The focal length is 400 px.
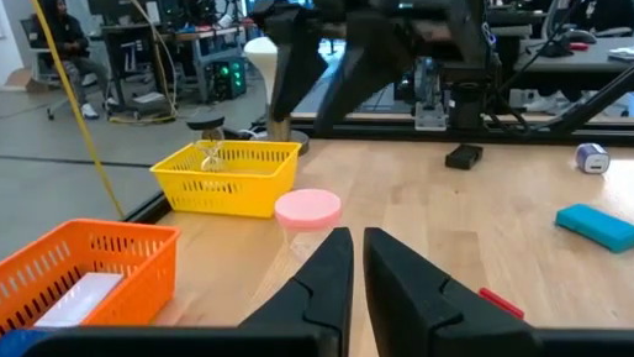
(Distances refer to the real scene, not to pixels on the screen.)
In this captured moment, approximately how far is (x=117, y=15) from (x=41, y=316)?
3.982m

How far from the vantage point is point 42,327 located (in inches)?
11.02

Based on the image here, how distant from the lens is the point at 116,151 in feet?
10.187

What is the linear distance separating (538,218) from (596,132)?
292 mm

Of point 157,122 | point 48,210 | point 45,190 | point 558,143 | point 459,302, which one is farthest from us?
point 157,122

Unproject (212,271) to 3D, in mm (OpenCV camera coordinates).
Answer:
(-94, 84, 362)

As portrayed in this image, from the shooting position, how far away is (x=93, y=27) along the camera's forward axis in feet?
12.044

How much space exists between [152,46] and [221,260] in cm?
405.5

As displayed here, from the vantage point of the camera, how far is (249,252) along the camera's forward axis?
1.270ft

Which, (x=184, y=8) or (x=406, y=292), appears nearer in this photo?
(x=406, y=292)

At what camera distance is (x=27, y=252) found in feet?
0.991

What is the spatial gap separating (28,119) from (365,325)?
5031 millimetres

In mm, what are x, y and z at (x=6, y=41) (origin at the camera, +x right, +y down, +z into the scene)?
(-3824, -1687, 4831)

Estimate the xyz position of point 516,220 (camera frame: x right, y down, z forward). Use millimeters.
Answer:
(210, 44, 420)

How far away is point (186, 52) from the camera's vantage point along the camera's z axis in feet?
13.561

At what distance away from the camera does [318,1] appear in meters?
0.284

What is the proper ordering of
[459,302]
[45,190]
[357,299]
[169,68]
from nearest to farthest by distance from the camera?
[459,302] → [357,299] → [45,190] → [169,68]

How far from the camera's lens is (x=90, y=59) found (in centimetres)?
370.2

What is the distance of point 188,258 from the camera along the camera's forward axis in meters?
0.383

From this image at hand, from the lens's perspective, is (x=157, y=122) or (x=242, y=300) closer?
(x=242, y=300)

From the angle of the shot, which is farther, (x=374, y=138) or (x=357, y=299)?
(x=374, y=138)

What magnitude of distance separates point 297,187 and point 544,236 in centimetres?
28.5

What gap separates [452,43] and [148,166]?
111.84 inches
